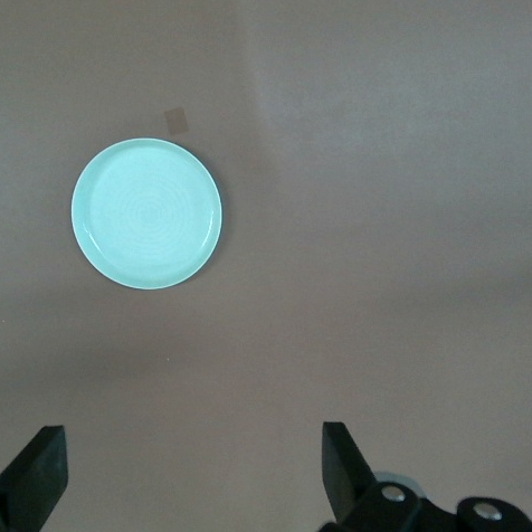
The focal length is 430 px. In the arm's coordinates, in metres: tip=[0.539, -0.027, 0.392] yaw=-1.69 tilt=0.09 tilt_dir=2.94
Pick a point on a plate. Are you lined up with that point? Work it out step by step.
Plate: pixel (146, 210)
Where the gripper would land: (217, 261)
Offset right in the image: about -0.087 m
Offset up in the image: about 0.066 m
Image right, in the arm's axes = (cos(yaw), sin(yaw)) = (cos(-1.69), sin(-1.69)) = (-0.119, -0.993)
Image up, in the arm's axes = (-sin(yaw), cos(yaw)) = (0.993, -0.119)
Move = offset right * image right + offset up * image up = -0.087 * (-0.119, -0.993) + 0.066 * (0.993, -0.119) = (0.076, 0.079) m
New position = tip + move = (0.539, -0.027) + (0.076, 0.079) = (0.615, 0.052) m
Length of the move = sqrt(0.076^2 + 0.079^2) = 0.110 m
Lined up (within 0.02 m)? 0.110 >= 0.02, so no
